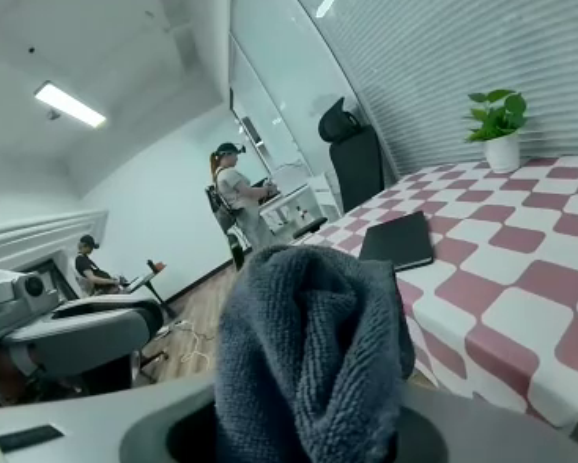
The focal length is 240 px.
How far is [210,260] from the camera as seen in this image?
12.907 feet

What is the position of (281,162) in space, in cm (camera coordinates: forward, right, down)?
(299.9, -9.9, -88.4)

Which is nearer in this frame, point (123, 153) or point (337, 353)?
point (337, 353)

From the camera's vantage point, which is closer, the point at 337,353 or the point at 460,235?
the point at 337,353

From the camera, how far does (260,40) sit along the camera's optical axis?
1.52 meters

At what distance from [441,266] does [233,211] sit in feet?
6.21

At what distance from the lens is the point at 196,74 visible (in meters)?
3.50

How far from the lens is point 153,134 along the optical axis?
137.16 inches

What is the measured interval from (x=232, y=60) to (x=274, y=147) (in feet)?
3.65

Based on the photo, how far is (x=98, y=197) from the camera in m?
3.38

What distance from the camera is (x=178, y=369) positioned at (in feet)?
6.13

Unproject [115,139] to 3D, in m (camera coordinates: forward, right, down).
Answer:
(3.331, -2.886, -1.580)

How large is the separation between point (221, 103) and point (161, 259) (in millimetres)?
2840

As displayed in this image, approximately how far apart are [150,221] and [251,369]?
13.995 feet

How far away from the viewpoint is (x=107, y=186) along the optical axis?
3.40 m

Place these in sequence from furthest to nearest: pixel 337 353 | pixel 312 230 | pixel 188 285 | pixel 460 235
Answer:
pixel 188 285 > pixel 312 230 > pixel 460 235 > pixel 337 353

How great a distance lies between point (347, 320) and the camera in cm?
7.1

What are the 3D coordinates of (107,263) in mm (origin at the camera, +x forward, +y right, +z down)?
(3518, -3165, 534)

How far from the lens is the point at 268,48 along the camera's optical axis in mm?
1504

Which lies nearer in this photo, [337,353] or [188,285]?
[337,353]

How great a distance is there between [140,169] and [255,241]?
2.74 m

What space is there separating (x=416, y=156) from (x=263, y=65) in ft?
4.96

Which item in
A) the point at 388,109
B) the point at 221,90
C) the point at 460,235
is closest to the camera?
the point at 460,235
